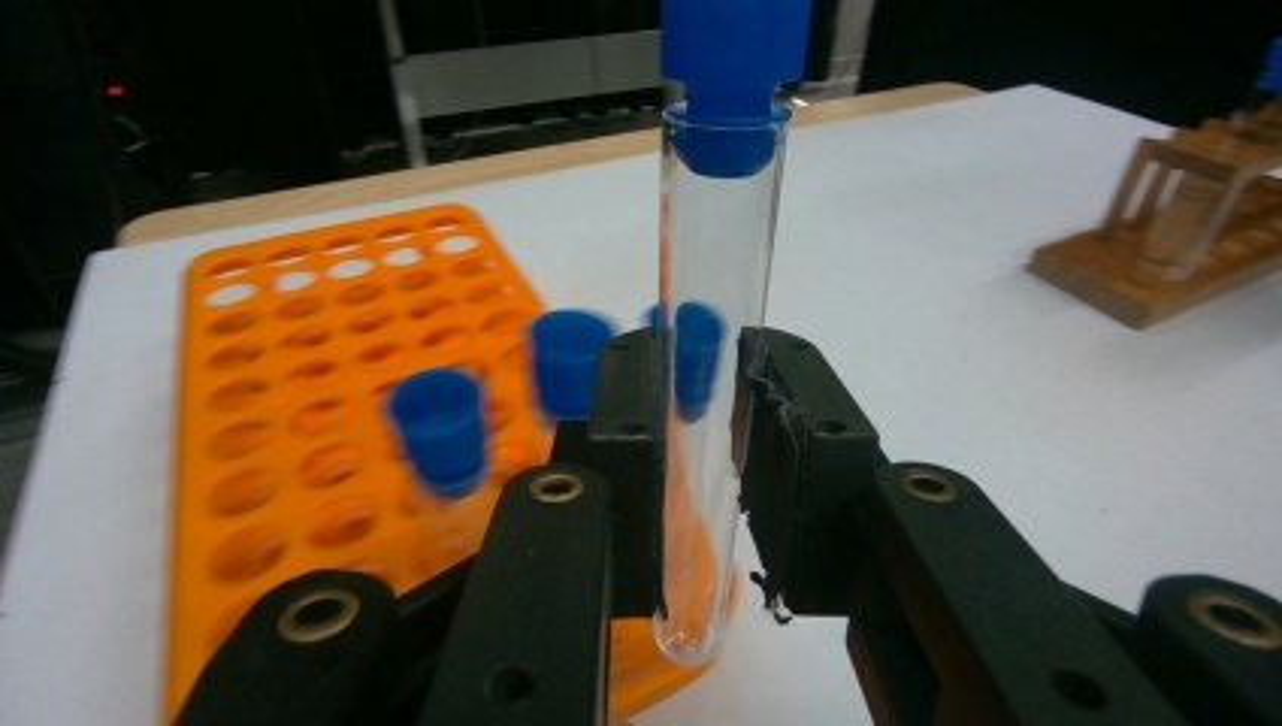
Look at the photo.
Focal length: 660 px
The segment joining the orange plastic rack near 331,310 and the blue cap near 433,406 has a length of 6 in.
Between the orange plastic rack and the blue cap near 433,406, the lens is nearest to the blue cap.
